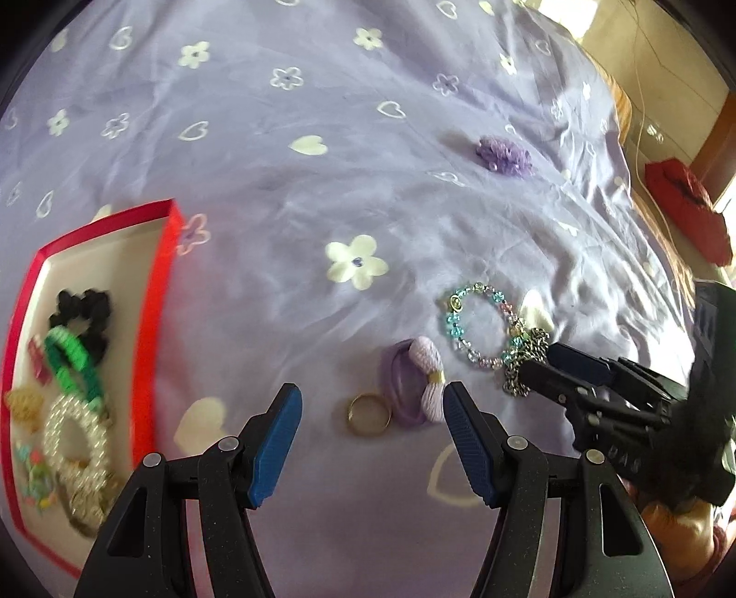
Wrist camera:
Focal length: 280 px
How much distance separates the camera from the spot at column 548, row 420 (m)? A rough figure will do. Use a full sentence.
Seen from the camera, the spot at column 548, row 420 lies at a depth of 0.15 m.
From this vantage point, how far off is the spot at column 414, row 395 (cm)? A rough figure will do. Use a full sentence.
The range from the camera to the spot at column 414, row 395 is 14 cm.
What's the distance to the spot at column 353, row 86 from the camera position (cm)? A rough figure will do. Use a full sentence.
From where the picture was taken, the spot at column 353, row 86 is about 30 cm away.
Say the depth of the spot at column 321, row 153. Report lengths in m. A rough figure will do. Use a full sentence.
The range from the camera to the spot at column 321, row 153 is 0.24 m.
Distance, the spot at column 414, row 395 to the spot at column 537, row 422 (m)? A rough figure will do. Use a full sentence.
distance from the spot at column 414, row 395 to the spot at column 537, row 422 is roughly 0.09 m
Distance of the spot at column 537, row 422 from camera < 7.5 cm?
no
